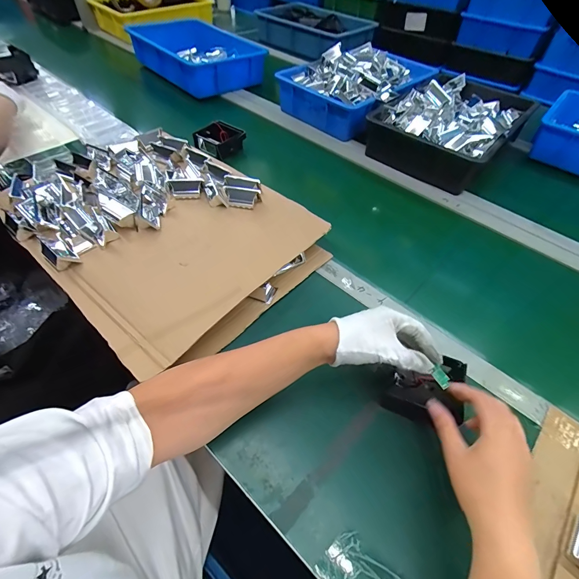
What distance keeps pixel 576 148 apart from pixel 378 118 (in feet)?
1.53

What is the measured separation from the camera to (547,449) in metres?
0.40

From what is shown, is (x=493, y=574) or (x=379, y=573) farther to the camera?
(x=379, y=573)

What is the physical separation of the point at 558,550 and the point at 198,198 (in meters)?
0.67

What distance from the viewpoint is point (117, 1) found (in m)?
1.30

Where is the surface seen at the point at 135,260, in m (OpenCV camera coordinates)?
(-0.247, -0.046, 0.533)

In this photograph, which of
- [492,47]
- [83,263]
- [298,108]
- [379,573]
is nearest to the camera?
[379,573]

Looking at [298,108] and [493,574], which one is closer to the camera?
[493,574]

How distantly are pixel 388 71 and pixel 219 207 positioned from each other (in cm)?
67.7

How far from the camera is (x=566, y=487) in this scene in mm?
368

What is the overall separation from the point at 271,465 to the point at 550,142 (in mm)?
948

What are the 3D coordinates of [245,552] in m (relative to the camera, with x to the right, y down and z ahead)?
(-0.104, 0.619, 0.779)

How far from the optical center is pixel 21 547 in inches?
8.64

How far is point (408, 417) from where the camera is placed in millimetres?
406

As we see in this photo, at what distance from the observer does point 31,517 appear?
0.743 feet

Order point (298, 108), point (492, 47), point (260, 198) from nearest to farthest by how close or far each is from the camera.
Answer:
point (260, 198) → point (298, 108) → point (492, 47)

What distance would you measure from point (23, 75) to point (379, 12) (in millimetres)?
1261

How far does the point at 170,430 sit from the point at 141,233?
32.8cm

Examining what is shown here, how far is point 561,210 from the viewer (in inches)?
34.98

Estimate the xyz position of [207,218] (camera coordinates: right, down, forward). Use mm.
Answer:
(-145, -126, 582)

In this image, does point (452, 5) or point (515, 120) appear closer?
point (515, 120)

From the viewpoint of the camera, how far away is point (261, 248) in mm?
615

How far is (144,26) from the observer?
45.47 inches
